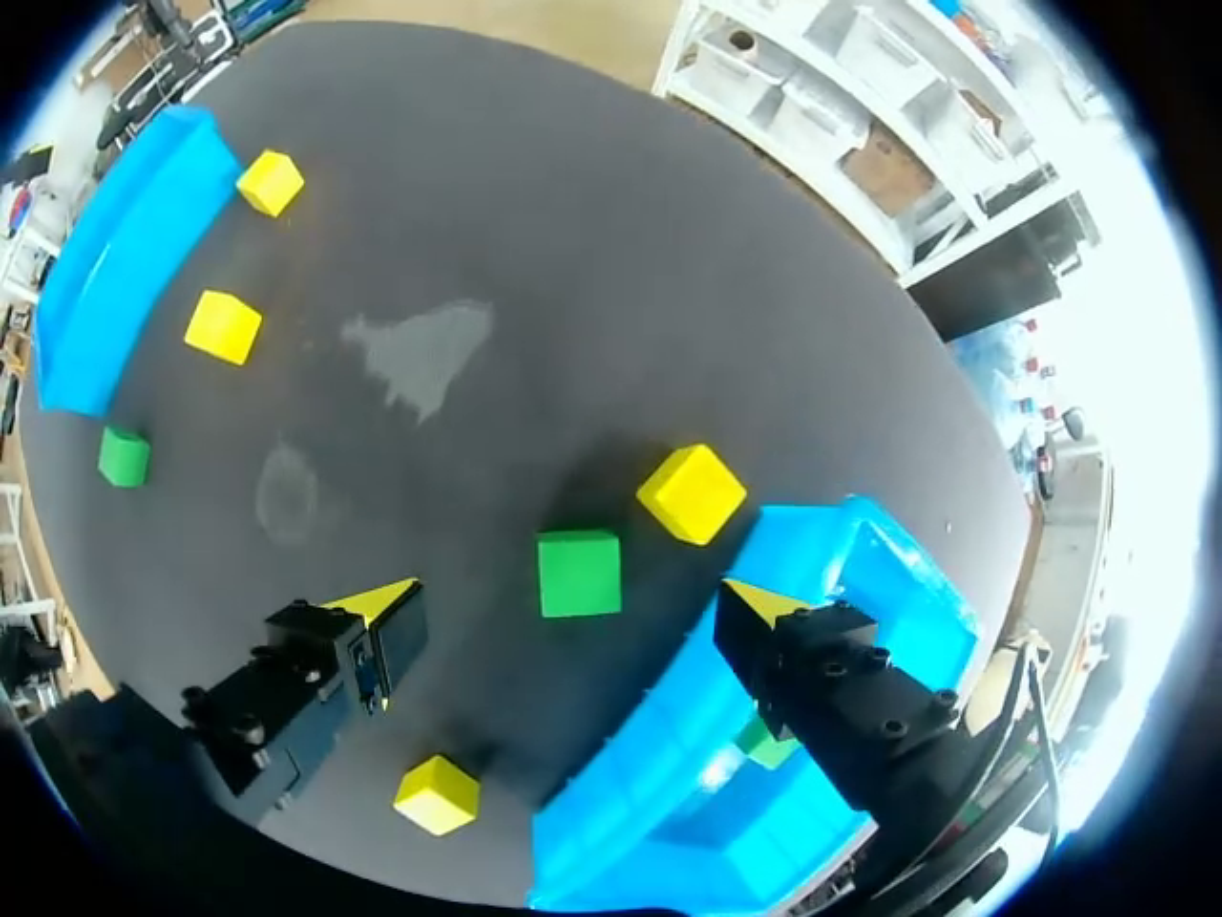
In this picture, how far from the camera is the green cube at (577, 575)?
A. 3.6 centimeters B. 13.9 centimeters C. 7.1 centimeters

B. 13.9 centimeters

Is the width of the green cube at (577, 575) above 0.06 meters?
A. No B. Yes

A. No

